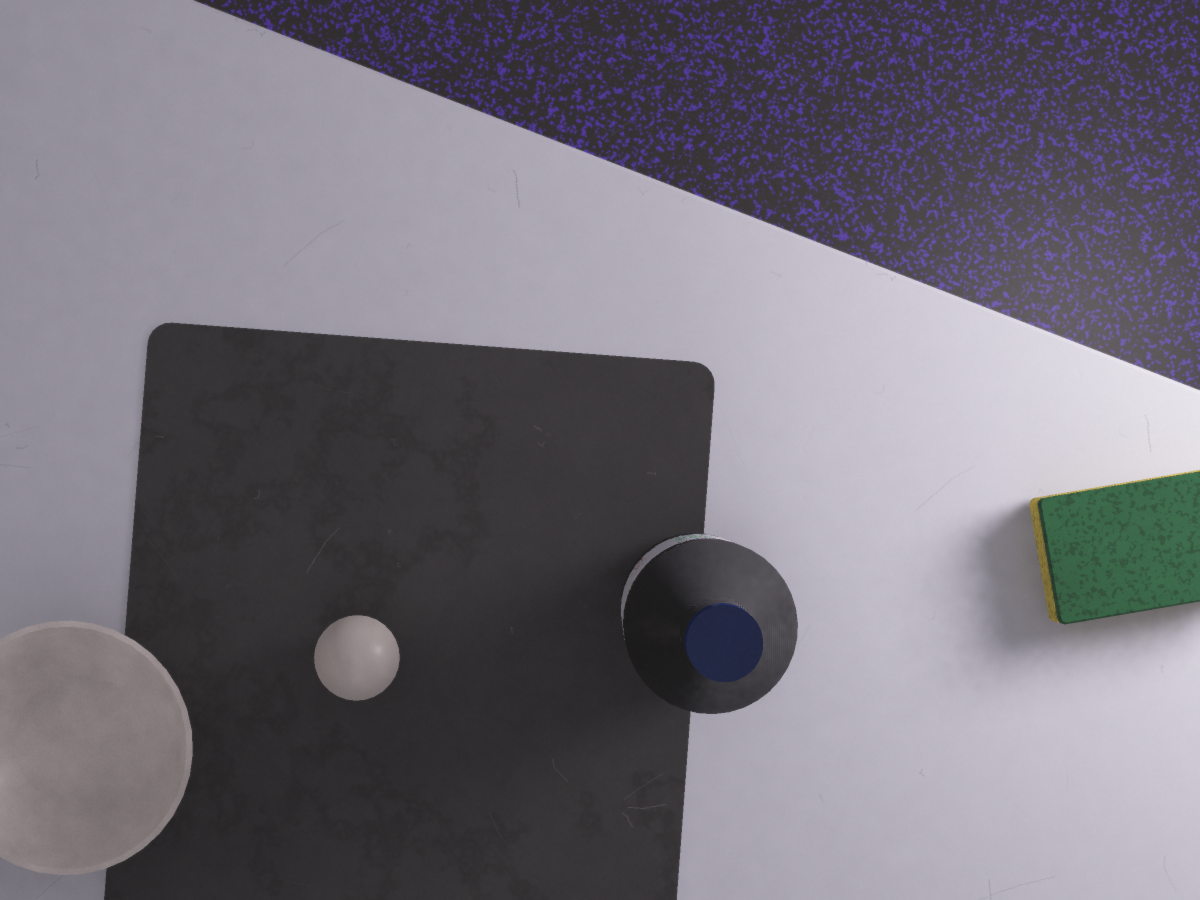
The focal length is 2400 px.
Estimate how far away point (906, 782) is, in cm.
123.0
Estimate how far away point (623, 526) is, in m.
1.23
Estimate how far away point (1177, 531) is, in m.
1.20
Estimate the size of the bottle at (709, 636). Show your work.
Physical size ≈ 7.8 cm
Edges: (709, 534), (709, 713)
Size in pixels = 713 − 534 = 179 px
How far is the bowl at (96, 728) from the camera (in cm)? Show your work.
Physical size ≈ 12.2 cm
Edges: (96, 624), (96, 870)
Size in pixels = 870 − 624 = 246 px
Distance = focal length × physical size / size in pixels = 2400 × 12.2 / 246 = 119.0 cm
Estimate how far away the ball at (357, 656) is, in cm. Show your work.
Physical size ≈ 4.2 cm
Edges: (327, 688), (386, 628)
Size in pixels = √((386 − 327)² + (688 − 628)²) = 84 px
Distance = focal length × physical size / size in pixels = 2400 × 4.2 / 84 = 120.0 cm
